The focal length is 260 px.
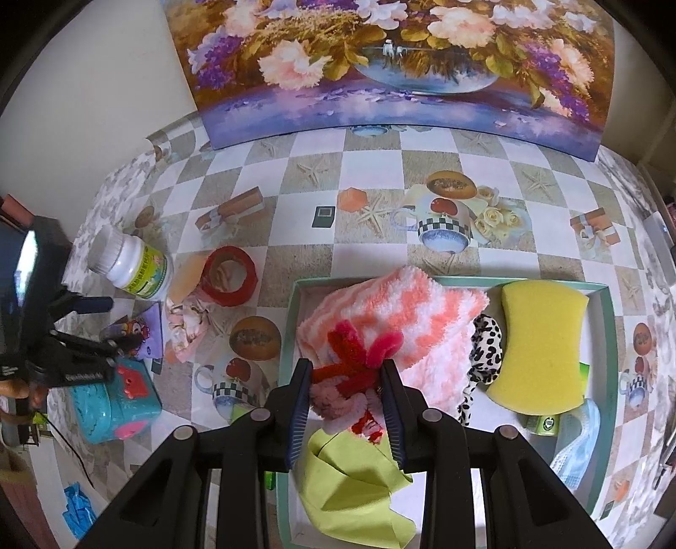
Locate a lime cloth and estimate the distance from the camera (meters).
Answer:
[355, 482], 0.166 meters

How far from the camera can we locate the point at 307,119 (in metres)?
0.279

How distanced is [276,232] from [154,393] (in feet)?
0.749

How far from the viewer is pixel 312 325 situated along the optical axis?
0.153 metres

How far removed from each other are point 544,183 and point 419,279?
257 millimetres

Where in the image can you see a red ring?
[230,277]

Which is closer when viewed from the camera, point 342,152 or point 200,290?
point 200,290

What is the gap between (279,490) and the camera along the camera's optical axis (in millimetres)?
153

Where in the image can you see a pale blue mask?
(583,444)

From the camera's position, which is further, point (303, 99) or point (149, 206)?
point (149, 206)

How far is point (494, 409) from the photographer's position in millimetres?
169

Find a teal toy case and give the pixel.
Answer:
[114, 401]

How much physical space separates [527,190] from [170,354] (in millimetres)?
435

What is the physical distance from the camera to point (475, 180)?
9.12 inches

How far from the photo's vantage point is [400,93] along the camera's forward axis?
23.4 cm

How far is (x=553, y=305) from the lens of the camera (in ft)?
0.472

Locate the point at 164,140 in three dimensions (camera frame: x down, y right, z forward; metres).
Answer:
(-0.299, -0.338, 0.339)

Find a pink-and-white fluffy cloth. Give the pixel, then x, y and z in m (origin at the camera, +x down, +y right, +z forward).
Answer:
(406, 308), at (0.006, 0.031, 0.125)

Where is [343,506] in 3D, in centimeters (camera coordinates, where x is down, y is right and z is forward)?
(15.1, 0.1, 14.3)

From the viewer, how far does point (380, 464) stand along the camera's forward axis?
0.170 m

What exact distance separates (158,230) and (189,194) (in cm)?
6.9

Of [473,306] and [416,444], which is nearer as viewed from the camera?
[416,444]

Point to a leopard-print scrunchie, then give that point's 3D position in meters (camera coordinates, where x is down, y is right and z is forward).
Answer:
(486, 351), at (0.034, 0.090, 0.142)
